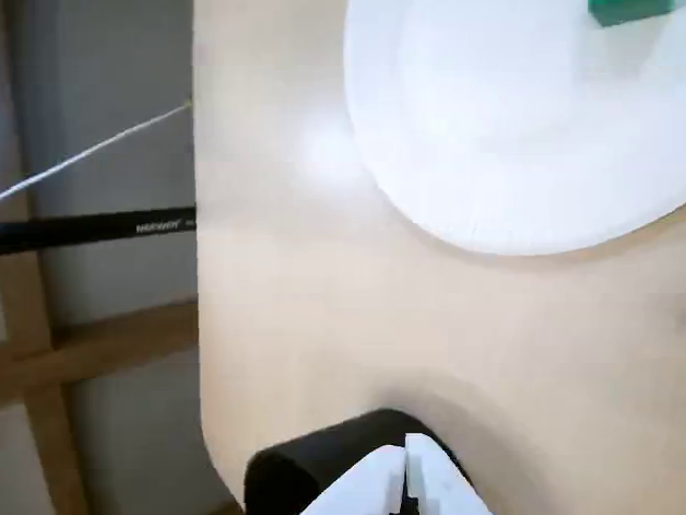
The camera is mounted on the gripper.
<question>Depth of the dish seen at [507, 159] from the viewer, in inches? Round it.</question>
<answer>6 inches</answer>
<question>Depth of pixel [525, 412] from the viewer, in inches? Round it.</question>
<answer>7 inches</answer>
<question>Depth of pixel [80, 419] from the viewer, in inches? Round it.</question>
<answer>26 inches</answer>
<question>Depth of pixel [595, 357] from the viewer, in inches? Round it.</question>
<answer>6 inches</answer>
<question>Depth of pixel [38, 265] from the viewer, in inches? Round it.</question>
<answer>24 inches</answer>
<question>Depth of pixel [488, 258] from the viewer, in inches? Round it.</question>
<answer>7 inches</answer>
